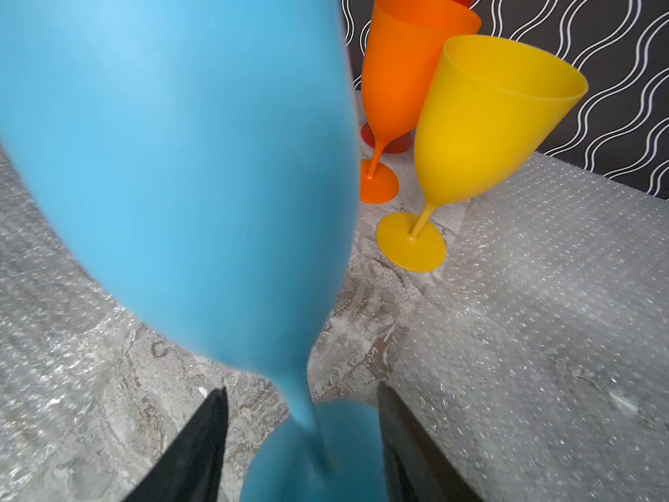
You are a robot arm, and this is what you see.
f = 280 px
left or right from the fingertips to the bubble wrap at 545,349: Right
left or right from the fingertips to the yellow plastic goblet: Right
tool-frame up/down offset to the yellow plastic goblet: 90 mm up
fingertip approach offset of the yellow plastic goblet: 110 mm
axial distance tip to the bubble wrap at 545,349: 127 mm
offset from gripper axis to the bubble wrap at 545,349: 212 mm right, 102 mm down
